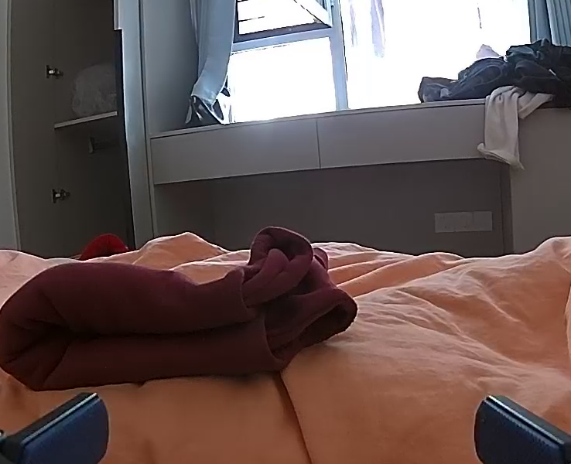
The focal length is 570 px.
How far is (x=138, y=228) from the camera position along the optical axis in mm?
2124

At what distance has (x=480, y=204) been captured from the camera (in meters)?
2.390

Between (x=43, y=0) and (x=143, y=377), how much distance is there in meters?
2.513

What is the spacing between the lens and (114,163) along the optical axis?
2.800 m

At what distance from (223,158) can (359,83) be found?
3.215 ft

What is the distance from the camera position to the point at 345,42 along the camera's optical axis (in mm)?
2686

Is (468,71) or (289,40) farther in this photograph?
(289,40)

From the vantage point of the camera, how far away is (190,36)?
2589 millimetres

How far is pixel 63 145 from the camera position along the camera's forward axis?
97.36 inches

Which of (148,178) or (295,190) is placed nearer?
(148,178)

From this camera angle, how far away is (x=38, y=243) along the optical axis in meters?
2.324

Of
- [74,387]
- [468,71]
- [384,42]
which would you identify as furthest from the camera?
[384,42]

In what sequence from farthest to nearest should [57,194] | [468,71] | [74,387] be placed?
1. [57,194]
2. [468,71]
3. [74,387]

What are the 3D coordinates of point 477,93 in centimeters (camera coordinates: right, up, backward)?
(67.9, 49.7, -192.2)

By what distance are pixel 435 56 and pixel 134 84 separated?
1498 millimetres

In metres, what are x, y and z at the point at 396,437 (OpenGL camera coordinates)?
(0.058, -0.108, -0.285)

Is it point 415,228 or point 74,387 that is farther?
point 415,228

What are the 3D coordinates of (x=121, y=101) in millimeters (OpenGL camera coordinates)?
(-607, 485, -2032)

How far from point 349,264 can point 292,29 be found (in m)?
2.208

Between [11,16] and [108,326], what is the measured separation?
2.317 meters

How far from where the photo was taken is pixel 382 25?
9.254 feet

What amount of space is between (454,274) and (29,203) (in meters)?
2.125

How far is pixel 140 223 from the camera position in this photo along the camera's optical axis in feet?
7.020
